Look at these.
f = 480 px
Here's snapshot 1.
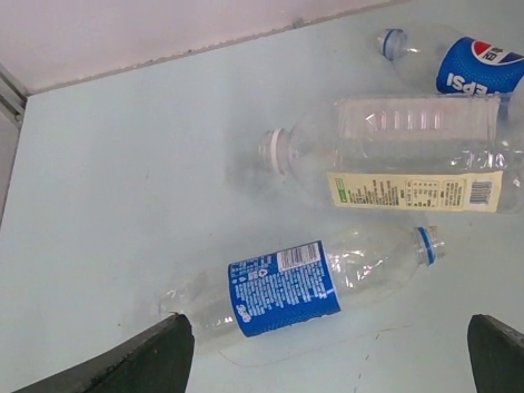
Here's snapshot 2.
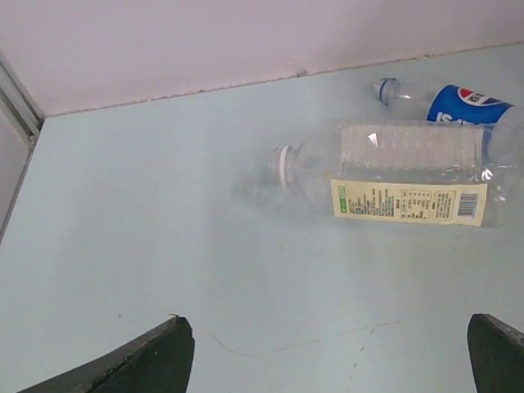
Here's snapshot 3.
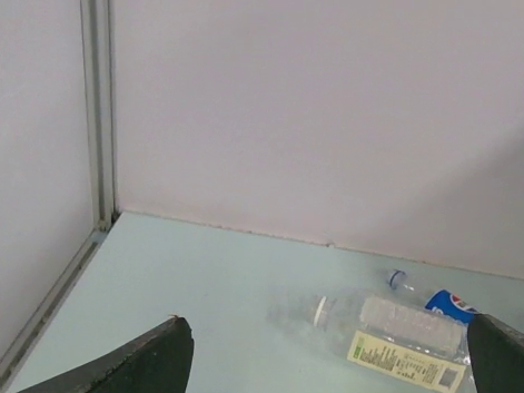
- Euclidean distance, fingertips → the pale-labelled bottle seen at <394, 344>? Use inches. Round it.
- Around 17 in
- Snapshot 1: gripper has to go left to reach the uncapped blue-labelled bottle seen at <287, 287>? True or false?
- True
